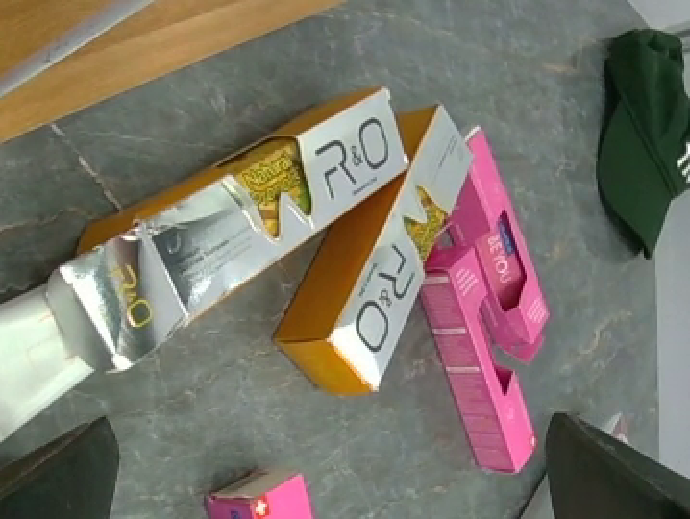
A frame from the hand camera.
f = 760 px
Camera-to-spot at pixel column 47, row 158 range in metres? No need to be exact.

~0.32 metres

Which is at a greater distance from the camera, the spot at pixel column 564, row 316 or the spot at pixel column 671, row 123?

the spot at pixel column 671, row 123

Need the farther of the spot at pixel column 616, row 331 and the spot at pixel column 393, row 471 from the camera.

the spot at pixel column 616, row 331

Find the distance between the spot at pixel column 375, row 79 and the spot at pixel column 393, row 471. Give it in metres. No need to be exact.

~0.25 metres

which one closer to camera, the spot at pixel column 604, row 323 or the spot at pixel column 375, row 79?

the spot at pixel column 375, row 79

